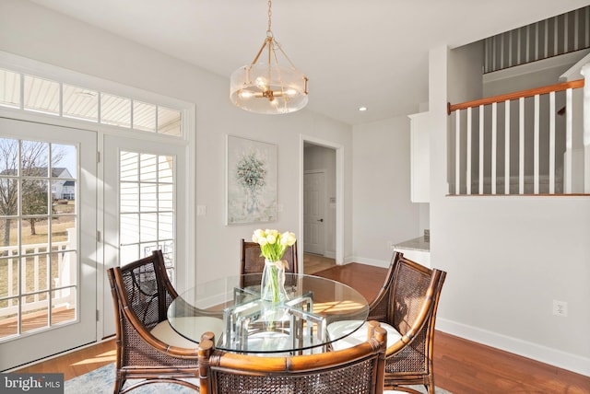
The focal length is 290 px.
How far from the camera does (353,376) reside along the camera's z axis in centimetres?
75

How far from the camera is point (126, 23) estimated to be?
2393mm

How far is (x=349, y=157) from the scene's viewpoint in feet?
18.6

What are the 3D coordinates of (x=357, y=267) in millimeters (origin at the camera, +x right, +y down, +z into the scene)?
(1146, 1299, 5281)

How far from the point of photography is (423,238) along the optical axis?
3.84 meters

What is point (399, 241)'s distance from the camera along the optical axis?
514 centimetres

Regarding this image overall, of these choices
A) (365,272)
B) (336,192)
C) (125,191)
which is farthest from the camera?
(336,192)

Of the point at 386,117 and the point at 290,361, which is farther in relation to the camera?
the point at 386,117

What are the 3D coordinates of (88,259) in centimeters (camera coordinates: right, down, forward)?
(-174, 53, 243)

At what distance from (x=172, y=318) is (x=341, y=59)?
2838mm

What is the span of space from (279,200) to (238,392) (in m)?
3.48

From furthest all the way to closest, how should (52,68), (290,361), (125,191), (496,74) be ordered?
1. (496,74)
2. (125,191)
3. (52,68)
4. (290,361)

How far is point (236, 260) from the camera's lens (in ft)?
11.7

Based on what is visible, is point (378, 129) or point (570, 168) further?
point (378, 129)

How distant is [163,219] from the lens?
2.93 meters

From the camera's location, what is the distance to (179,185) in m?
3.03

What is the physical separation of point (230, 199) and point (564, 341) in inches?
130

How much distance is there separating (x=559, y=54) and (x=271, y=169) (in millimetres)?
3695

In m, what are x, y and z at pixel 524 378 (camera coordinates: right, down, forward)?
(1.64, 1.30, 2.05)

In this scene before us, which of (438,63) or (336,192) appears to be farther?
(336,192)

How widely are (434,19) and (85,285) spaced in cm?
368

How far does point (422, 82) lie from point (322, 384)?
12.6ft

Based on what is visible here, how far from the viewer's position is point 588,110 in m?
2.12
